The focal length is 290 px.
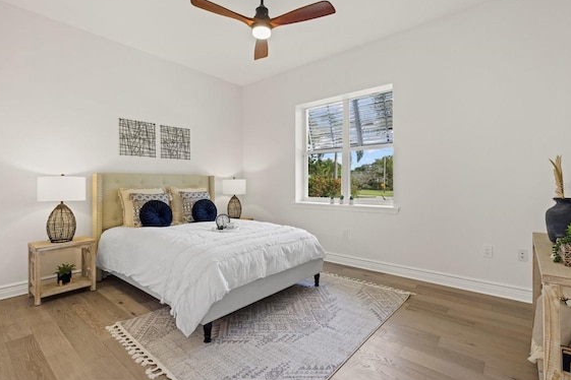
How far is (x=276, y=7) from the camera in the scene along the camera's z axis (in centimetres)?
280

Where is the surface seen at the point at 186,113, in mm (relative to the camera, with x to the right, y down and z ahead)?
(-1489, -1155, 4260)

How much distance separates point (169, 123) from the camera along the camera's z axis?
4.04 meters

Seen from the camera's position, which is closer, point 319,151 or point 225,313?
point 225,313

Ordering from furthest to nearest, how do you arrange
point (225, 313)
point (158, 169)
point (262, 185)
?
point (262, 185) → point (158, 169) → point (225, 313)

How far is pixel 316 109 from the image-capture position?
4.42 metres

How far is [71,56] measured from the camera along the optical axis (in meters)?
3.08

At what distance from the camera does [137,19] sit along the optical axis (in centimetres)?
298

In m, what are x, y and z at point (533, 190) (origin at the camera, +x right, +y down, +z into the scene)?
(2.22, 0.00, 2.72)

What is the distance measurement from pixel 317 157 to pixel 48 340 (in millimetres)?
3608

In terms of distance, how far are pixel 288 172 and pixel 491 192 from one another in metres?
2.53

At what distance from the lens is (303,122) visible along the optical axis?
177 inches

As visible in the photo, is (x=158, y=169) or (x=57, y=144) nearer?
(x=57, y=144)

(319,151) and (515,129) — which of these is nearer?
(515,129)

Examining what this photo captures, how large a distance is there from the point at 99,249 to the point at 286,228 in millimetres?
2053

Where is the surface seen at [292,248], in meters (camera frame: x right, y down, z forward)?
(0.06, 0.53, 2.67)

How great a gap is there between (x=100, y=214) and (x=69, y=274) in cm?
71

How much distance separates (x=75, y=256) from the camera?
313 centimetres

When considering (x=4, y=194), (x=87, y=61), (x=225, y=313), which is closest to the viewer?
(x=225, y=313)

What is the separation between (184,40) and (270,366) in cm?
353

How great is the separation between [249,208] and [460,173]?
3.14 m

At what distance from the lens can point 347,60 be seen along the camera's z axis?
150 inches

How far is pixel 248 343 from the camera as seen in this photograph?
1.99 m
